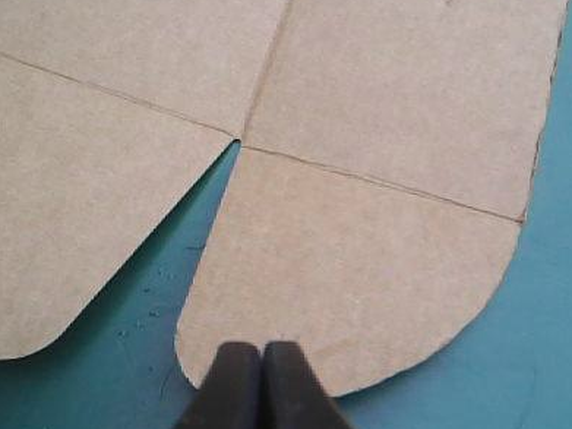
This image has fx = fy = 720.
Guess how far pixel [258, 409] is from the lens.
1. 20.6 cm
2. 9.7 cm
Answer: 2
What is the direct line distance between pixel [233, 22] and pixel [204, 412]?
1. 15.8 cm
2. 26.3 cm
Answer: 1
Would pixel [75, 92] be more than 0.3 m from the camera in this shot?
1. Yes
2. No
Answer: 2
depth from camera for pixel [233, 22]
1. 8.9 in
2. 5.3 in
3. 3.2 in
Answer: 1
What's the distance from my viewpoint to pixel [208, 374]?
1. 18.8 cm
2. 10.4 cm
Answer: 2
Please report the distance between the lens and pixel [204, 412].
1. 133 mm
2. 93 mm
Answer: 2
